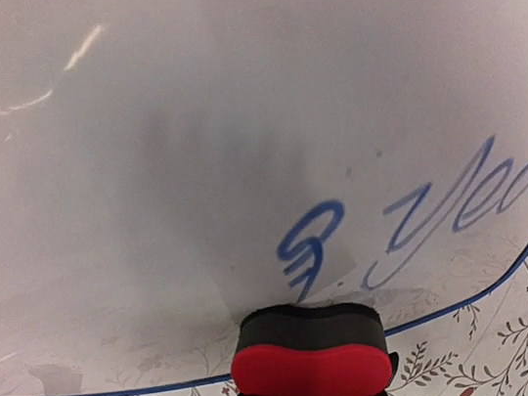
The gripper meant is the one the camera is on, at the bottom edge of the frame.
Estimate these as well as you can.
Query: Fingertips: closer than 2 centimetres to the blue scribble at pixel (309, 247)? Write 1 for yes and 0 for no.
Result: 0
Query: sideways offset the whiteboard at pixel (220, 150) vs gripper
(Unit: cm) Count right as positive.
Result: -1.5
